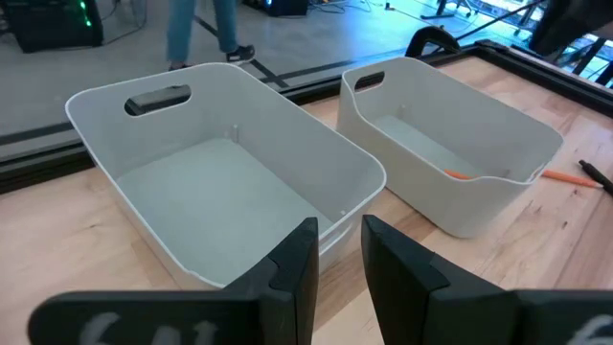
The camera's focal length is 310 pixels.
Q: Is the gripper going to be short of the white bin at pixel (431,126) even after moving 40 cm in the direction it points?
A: Nope
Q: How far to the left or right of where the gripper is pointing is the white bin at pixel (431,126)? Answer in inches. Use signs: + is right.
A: 5.5
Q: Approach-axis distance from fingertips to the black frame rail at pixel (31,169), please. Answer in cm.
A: 13.3
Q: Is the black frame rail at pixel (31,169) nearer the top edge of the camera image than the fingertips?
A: Yep
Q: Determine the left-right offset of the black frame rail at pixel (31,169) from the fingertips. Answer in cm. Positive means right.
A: -23.1
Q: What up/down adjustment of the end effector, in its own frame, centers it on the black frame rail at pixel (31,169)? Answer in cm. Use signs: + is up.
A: -2.3
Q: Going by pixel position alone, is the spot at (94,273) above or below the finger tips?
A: Below
